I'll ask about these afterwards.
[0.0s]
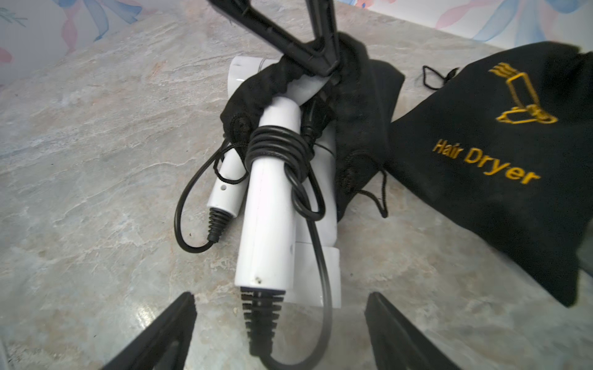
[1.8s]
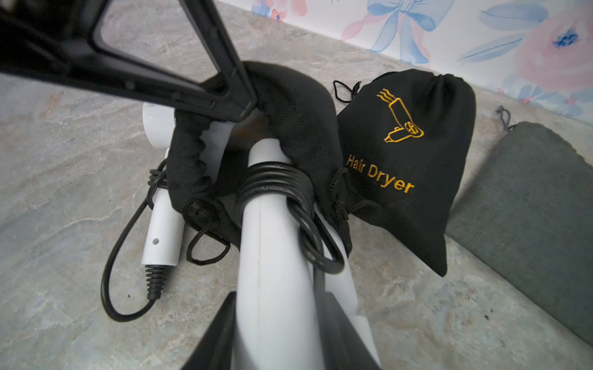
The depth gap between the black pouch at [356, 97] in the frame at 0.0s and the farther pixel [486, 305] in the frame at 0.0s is 0.047 metres.
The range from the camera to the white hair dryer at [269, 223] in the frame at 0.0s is 0.121 metres.
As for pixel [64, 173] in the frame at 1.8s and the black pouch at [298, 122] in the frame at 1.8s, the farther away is pixel [64, 173] in the frame at 1.8s.
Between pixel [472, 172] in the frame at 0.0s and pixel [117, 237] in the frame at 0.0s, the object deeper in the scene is pixel [117, 237] in the frame at 0.0s.
